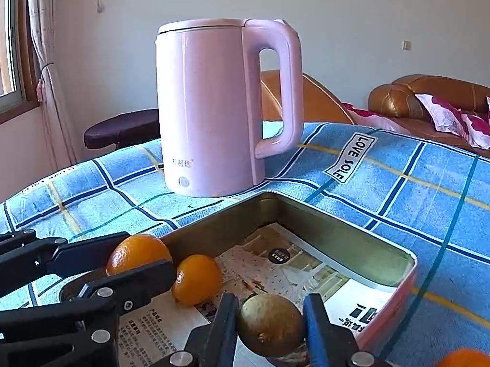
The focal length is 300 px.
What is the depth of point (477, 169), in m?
0.301
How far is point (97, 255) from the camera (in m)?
0.150
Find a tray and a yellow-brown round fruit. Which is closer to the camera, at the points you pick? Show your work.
Tray: at (361, 238), depth ~ 21.4 cm
Yellow-brown round fruit: at (271, 322), depth ~ 10.1 cm
Depths: 10.1 < 21.4
Closer to the camera: yellow-brown round fruit
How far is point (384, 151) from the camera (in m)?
0.362
